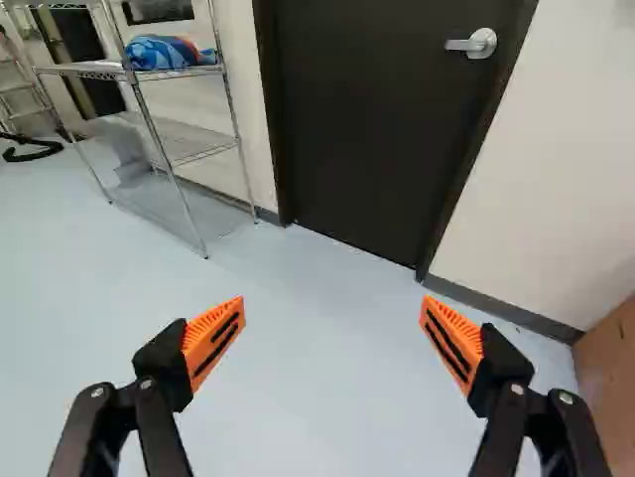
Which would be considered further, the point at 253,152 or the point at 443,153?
the point at 253,152

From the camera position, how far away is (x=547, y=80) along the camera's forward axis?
614 millimetres

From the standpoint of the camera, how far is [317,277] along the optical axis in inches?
47.23

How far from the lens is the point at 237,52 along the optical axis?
3.401ft

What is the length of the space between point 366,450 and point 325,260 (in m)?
0.808

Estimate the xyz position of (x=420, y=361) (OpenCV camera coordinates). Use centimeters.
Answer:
(35.6, 42.2, 89.6)

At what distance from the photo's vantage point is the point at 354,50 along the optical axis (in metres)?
0.860

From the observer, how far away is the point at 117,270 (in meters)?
1.213

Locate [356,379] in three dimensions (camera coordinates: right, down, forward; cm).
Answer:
(11.0, 46.1, 84.4)

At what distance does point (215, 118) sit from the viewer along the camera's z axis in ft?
4.272

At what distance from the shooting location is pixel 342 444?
2.316ft

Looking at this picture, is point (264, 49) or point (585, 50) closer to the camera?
point (585, 50)

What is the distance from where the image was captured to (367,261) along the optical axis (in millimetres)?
1295

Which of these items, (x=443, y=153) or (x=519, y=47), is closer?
(x=519, y=47)

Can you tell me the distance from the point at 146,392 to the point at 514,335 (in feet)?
4.221

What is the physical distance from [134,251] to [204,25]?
1.167 m

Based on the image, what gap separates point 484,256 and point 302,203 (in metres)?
0.967

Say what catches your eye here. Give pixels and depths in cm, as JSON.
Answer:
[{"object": "closed door", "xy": [382, 130], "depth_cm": 96.4}]
